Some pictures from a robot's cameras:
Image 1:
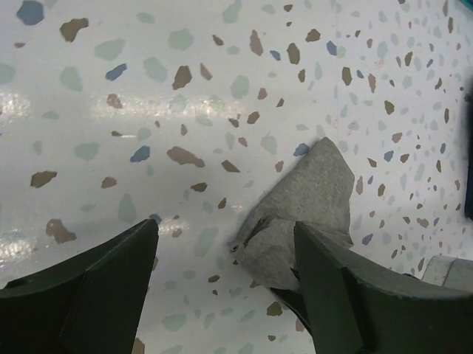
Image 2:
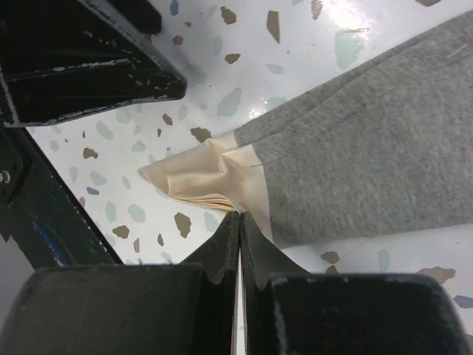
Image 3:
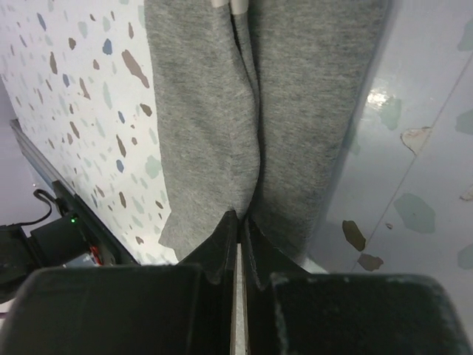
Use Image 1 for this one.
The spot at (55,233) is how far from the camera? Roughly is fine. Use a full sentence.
The camera sees the spot at (55,233) at a depth of 7 in.
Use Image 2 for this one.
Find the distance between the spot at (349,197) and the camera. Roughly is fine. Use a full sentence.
The camera is separated from the spot at (349,197) by 6 in.
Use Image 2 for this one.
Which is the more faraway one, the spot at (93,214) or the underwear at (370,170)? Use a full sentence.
Between the spot at (93,214) and the underwear at (370,170), the object deeper in the scene is the spot at (93,214).
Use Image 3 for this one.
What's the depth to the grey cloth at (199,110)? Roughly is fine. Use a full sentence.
The grey cloth at (199,110) has a depth from the camera of 6 in.
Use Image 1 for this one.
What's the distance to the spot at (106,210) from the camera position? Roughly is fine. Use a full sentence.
In camera coordinates, the spot at (106,210) has a depth of 8 in.
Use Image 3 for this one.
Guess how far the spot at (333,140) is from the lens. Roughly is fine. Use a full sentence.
The spot at (333,140) lies at roughly 4 in from the camera.
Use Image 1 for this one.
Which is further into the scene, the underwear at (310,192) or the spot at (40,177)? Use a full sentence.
Out of the underwear at (310,192) and the spot at (40,177), the one further from the camera is the underwear at (310,192).
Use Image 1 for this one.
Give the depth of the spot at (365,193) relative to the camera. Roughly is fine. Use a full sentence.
In camera coordinates, the spot at (365,193) has a depth of 13 in.
